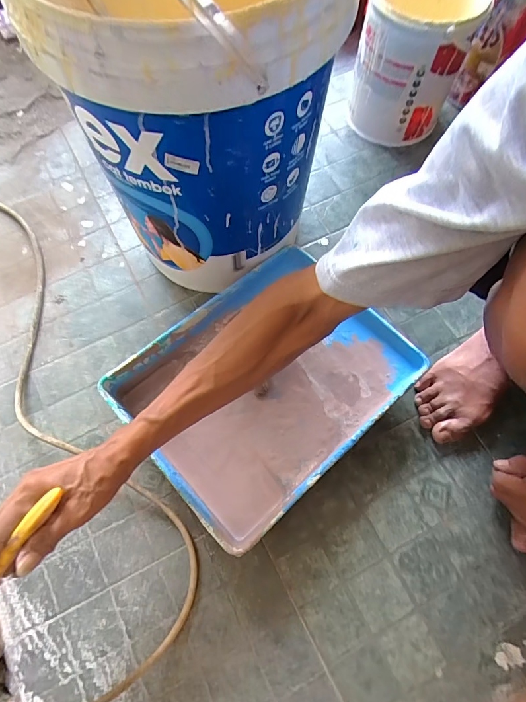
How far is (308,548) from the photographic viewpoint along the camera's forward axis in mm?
471

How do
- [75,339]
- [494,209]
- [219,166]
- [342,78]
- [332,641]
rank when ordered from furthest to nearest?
1. [342,78]
2. [75,339]
3. [332,641]
4. [219,166]
5. [494,209]

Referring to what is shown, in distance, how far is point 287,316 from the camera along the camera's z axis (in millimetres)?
346

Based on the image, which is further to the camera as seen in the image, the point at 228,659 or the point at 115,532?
the point at 115,532

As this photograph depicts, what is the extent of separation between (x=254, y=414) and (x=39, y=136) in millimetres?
872

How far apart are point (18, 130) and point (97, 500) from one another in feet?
3.209

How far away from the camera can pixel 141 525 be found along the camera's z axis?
1.571 feet

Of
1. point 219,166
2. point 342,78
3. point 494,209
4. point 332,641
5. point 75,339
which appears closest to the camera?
point 494,209

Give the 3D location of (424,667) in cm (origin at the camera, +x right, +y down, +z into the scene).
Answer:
(19.2, 37.6, 42.0)

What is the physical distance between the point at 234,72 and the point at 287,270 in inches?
12.10

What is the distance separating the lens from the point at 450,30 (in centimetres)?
59.5

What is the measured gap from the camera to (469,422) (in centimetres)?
51.6

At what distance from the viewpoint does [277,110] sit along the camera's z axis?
35.2cm

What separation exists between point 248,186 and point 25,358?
0.425 m

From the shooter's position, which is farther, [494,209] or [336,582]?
[336,582]

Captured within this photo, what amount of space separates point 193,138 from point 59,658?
0.596 meters

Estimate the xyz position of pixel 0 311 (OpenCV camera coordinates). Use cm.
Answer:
(-43.3, -6.3, 61.1)

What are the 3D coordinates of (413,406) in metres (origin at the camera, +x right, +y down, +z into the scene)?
(0.219, 0.083, 0.547)

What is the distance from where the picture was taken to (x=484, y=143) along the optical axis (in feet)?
0.665

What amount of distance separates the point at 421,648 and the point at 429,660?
0.045ft

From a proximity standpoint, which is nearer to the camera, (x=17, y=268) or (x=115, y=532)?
(x=115, y=532)

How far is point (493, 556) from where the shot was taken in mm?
470

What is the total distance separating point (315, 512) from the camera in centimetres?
49.0
